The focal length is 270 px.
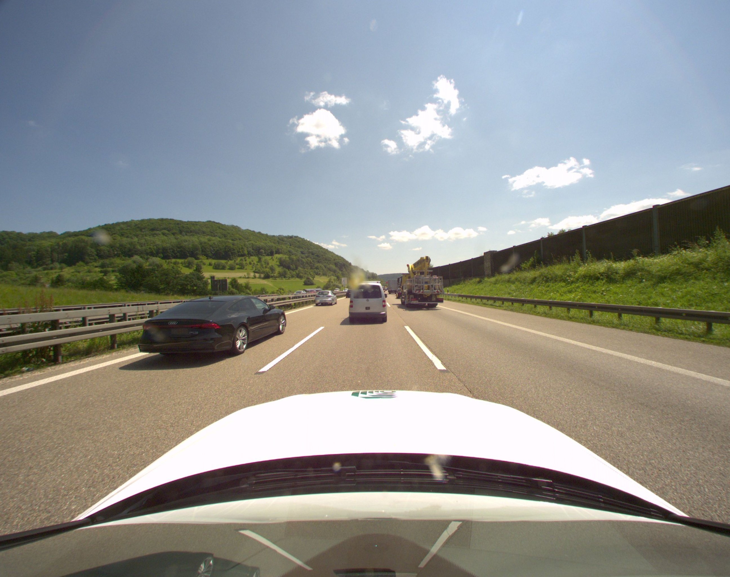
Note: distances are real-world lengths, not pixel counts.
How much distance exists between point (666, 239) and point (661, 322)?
10190 mm

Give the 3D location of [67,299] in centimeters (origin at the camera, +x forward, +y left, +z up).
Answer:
(2566, 2841, -120)

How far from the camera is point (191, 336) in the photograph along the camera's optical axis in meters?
5.30

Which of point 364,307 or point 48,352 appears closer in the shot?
point 48,352

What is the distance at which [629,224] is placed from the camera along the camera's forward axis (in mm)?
16946

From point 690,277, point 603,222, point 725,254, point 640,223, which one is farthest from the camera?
point 603,222

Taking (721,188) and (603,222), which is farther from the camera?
(603,222)

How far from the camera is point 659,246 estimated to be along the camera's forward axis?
15.3 m

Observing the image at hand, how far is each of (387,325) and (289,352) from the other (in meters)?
5.38

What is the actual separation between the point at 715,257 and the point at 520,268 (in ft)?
60.4

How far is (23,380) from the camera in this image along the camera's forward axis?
15.9 feet

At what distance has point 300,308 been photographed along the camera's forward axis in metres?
22.7

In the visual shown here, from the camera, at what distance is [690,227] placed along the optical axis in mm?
13775

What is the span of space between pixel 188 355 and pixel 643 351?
31.5 feet

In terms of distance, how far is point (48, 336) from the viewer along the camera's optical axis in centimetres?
592

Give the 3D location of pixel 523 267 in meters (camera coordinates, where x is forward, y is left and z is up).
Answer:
(26.29, -14.81, 1.86)

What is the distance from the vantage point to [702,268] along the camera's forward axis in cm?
1144

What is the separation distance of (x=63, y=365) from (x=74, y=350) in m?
1.44

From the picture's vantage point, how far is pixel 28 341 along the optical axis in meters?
5.60

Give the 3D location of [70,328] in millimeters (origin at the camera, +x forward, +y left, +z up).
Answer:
(6340, 6944, -960)

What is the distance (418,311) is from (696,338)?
1160 centimetres

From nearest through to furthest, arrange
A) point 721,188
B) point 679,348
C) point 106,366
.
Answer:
point 106,366 → point 679,348 → point 721,188

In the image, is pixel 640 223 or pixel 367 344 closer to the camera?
pixel 367 344
